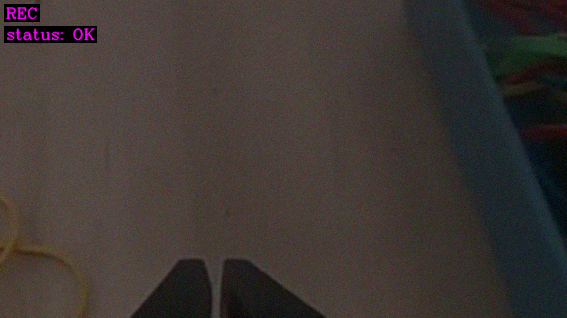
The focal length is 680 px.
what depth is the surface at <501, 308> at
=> The image puts the surface at <501, 308> at a depth of 211 mm.
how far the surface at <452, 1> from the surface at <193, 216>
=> distance from the surface at <452, 1> to the surface at <193, 216> is roughly 97 mm
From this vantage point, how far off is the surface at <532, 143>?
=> From the lens, the surface at <532, 143> is about 225 mm away.
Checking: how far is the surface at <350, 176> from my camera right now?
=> The camera is separated from the surface at <350, 176> by 229 mm.
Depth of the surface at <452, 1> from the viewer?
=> Measured from the camera, the surface at <452, 1> is 203 mm away.
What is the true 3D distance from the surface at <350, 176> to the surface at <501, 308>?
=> As the crow flies, the surface at <350, 176> to the surface at <501, 308> is 59 mm.
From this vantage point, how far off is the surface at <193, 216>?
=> The z-distance from the camera to the surface at <193, 216> is 214 mm.
